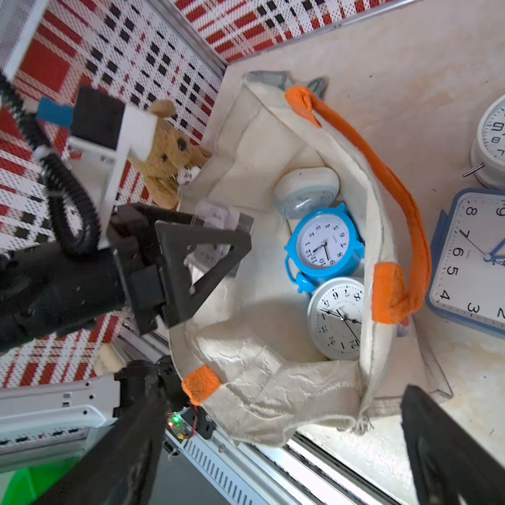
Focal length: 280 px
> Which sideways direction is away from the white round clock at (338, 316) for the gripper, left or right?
Left.
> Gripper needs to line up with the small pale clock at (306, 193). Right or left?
Right.
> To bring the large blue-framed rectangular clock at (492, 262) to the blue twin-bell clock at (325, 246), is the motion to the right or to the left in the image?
Left.
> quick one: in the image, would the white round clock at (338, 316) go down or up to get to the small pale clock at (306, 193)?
Up.
